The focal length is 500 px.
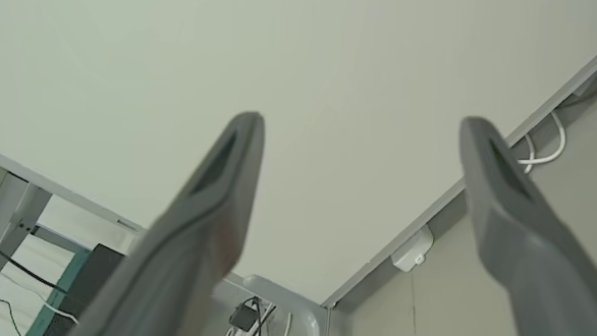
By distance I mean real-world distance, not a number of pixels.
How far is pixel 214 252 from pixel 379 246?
2.991 feet

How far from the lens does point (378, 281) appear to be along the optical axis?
1084 millimetres

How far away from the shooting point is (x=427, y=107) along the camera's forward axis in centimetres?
76.9

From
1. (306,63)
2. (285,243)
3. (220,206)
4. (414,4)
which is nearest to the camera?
(220,206)

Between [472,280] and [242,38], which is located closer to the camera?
[242,38]

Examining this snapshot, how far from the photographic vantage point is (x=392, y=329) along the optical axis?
0.96 metres

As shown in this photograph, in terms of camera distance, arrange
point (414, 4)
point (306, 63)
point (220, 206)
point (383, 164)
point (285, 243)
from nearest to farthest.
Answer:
point (220, 206) < point (414, 4) < point (306, 63) < point (383, 164) < point (285, 243)

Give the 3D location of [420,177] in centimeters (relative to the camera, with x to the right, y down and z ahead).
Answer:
(21.0, 1.7, 85.7)

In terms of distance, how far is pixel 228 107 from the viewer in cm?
80.3

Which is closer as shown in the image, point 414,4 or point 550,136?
point 414,4

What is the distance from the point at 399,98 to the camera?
0.76m

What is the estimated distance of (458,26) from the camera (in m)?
0.68

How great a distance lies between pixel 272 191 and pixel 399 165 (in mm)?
229

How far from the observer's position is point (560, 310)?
6.4cm

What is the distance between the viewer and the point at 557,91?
2.383 feet

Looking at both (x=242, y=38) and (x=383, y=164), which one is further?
(x=383, y=164)

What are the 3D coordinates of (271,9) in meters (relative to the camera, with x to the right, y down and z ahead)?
(-0.040, -0.225, 0.697)

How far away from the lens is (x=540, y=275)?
0.07m

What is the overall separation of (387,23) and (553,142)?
363mm

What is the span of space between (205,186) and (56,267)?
2.42 meters

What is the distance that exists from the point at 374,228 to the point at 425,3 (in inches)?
17.37

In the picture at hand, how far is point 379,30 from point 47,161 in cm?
61.0

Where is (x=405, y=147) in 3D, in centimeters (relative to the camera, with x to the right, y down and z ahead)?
(17.8, -3.4, 81.9)
